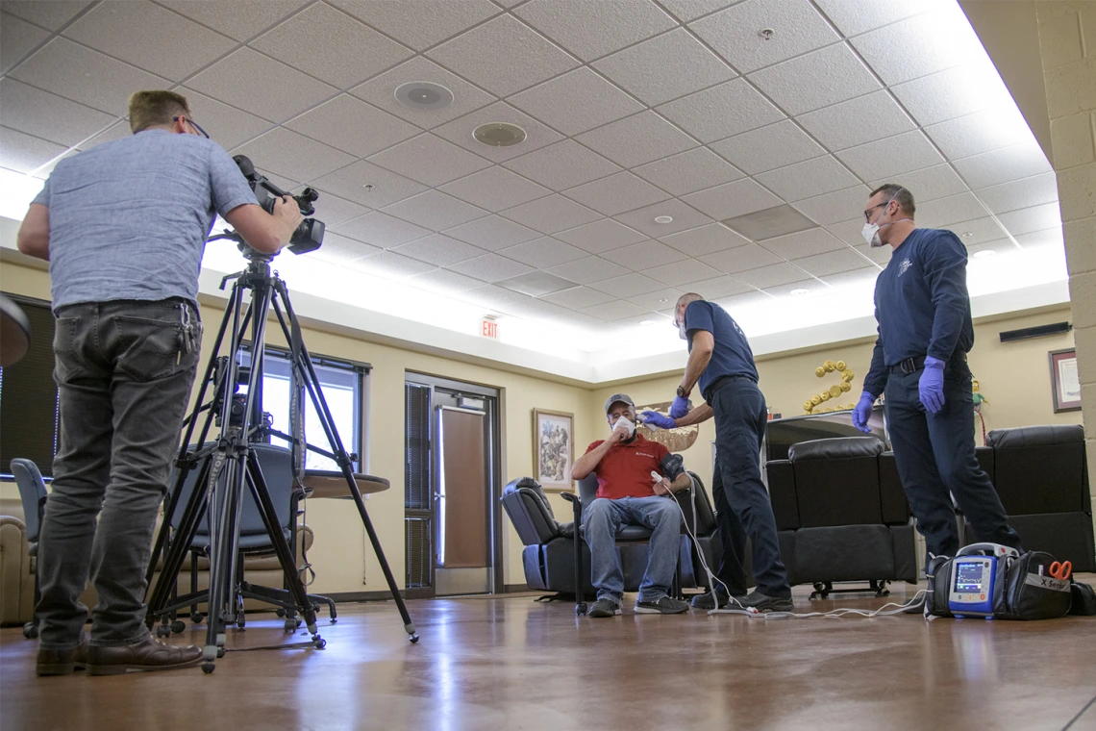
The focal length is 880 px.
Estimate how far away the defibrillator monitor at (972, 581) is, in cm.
268.0
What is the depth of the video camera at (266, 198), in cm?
243.8
